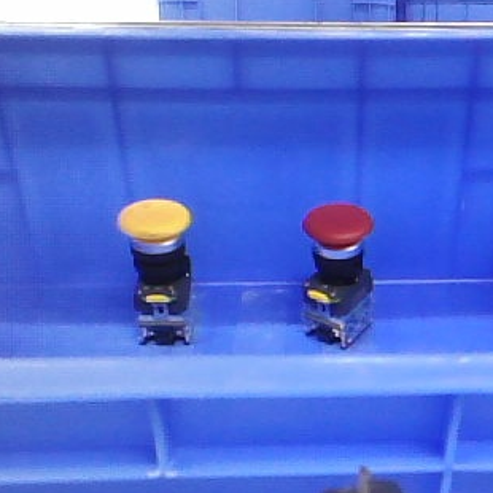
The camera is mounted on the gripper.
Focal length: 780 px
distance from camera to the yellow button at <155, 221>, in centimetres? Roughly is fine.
42 cm
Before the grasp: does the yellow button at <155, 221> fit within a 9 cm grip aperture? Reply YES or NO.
YES
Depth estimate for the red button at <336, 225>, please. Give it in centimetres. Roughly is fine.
43 cm
